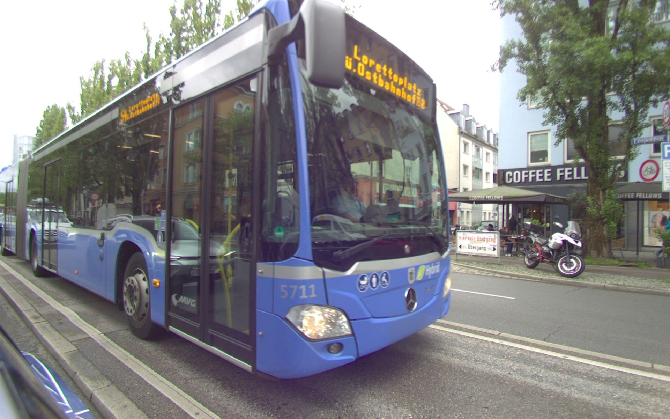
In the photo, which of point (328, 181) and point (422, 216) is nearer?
point (422, 216)

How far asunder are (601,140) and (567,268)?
6.38 meters

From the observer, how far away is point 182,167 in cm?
304

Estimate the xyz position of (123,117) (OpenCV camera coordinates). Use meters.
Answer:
(-2.47, -1.06, 4.17)

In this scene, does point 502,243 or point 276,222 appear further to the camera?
point 502,243

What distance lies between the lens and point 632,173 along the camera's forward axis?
16.4m

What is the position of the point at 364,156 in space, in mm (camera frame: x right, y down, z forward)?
(467, -677, 4714)

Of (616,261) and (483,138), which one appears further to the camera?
(483,138)

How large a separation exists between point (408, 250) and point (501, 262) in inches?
386

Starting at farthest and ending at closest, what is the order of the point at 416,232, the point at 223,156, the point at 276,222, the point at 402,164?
the point at 402,164
the point at 416,232
the point at 223,156
the point at 276,222

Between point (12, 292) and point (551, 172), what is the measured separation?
21.6m

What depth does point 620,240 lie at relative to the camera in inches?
546

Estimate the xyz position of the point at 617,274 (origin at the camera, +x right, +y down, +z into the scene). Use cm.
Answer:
(800, 179, 970)

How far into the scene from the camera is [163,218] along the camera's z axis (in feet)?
11.3

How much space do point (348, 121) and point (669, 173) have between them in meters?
9.60

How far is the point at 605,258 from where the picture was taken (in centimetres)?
1212

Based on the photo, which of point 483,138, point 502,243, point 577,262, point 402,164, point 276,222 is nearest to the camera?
point 276,222

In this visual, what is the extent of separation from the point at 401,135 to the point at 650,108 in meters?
12.5

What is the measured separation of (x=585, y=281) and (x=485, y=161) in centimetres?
4336

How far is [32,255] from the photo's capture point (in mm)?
7524

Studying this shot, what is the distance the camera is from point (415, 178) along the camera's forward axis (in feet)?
13.4

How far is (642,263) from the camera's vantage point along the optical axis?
36.6 ft

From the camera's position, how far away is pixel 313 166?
5112mm
